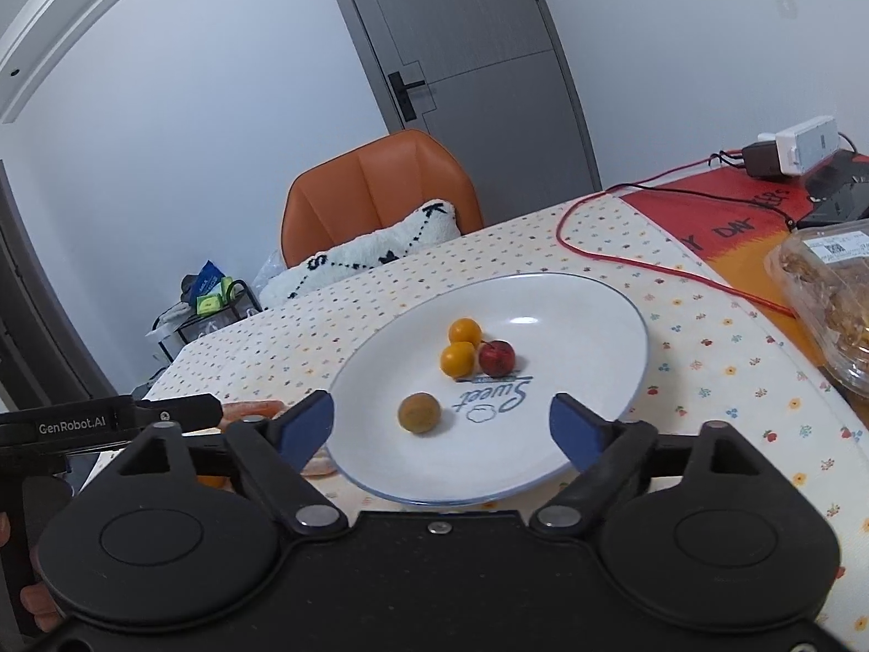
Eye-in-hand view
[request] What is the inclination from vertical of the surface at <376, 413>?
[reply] 52°.
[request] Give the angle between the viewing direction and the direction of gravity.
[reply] 62°.
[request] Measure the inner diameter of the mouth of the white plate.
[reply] 19 centimetres.
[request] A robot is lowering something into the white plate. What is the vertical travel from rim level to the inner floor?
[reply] 3 centimetres.
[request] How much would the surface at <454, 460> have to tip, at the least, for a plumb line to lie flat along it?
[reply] 89°.
